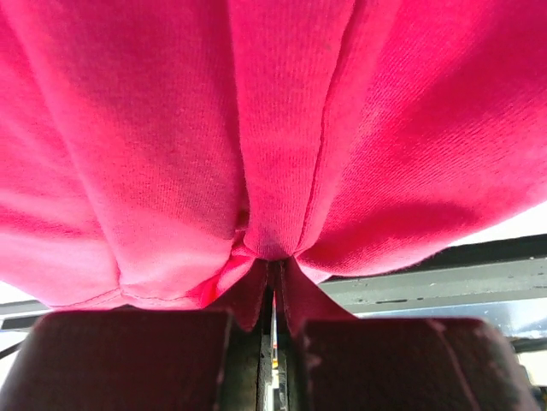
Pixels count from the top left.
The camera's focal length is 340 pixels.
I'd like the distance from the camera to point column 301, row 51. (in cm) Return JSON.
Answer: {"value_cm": 6.9}
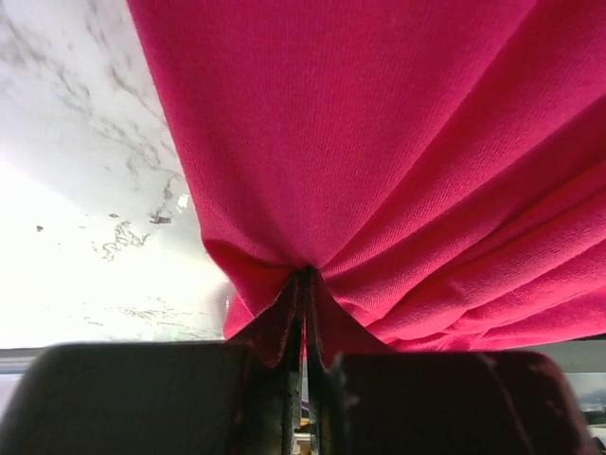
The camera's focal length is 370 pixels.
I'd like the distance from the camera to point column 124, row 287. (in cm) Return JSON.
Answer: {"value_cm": 17.6}
